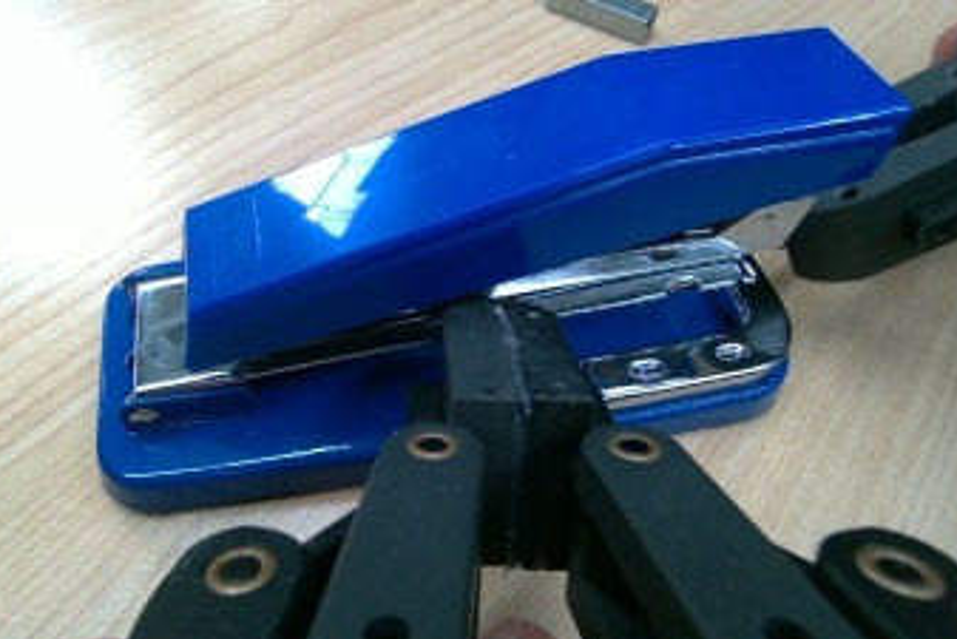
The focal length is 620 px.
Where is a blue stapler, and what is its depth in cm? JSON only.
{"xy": [589, 194], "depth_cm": 8.2}
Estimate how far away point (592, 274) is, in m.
0.107
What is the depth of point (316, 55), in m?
0.189
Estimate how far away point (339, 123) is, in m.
0.171
